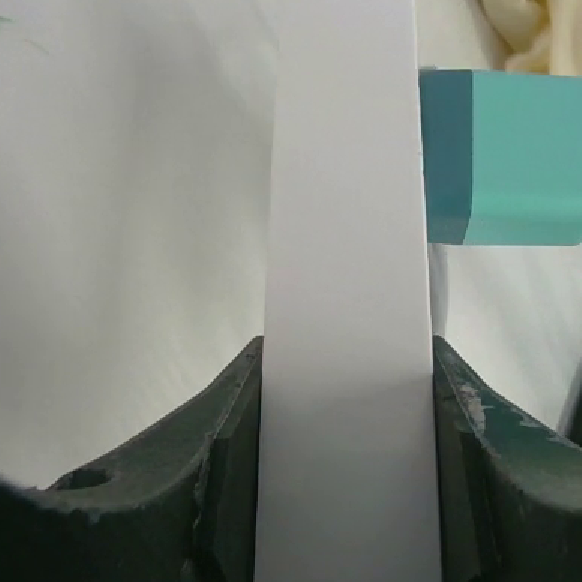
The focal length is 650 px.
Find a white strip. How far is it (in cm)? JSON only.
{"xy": [347, 503], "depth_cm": 10.6}
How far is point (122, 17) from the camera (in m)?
0.21
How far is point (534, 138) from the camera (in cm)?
15.7
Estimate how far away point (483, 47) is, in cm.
46.6
